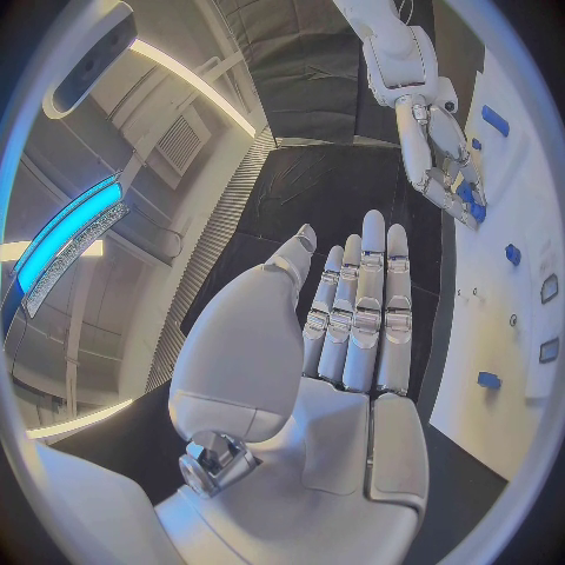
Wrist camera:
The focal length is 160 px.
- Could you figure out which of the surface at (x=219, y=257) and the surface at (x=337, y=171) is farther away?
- the surface at (x=219, y=257)
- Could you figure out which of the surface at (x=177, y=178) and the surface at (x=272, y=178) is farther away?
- the surface at (x=177, y=178)
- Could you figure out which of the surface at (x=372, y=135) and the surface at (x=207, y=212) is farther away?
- the surface at (x=207, y=212)
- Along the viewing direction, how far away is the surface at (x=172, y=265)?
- 144.1 centimetres
